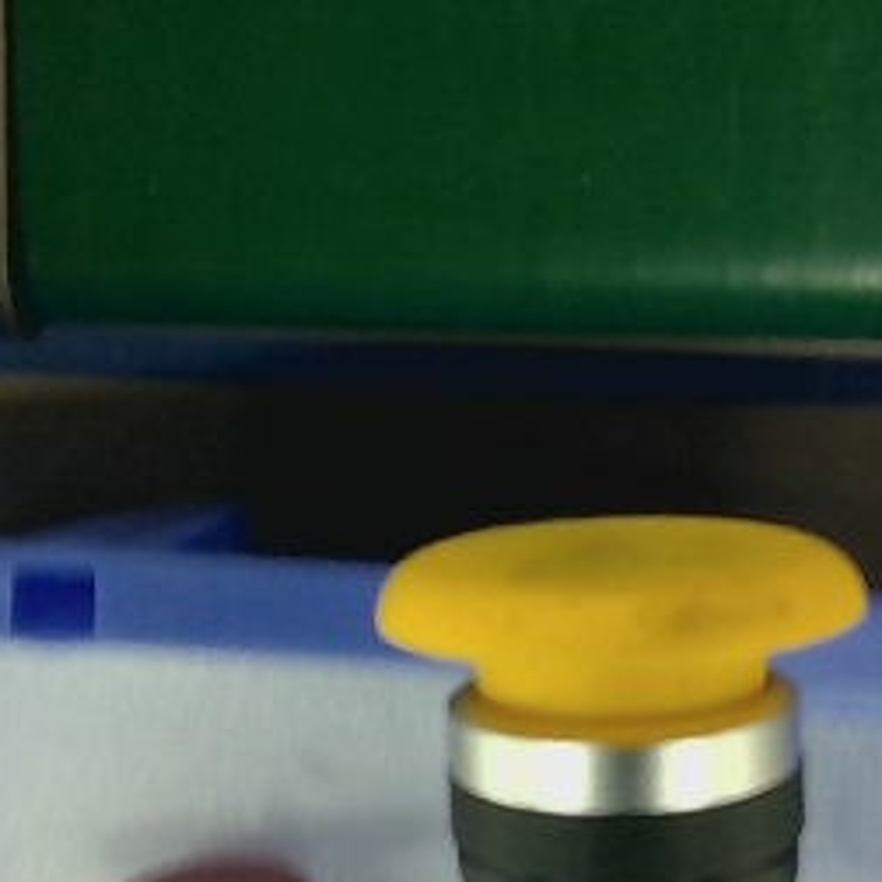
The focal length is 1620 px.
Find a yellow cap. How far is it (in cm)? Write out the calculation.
Position in the image: (586, 621)
Endpoints: (387, 637), (862, 615)
Apparent span = sqrt((862 - 387)^2 + (637 - 615)^2) = 476 px
Physical span: about 4.4 cm
Depth = focal length * physical span / apparent span = 1620 * 4.4 / 476 = 15.0 cm
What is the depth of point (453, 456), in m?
0.339
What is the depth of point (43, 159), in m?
0.263
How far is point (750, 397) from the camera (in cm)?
34.0
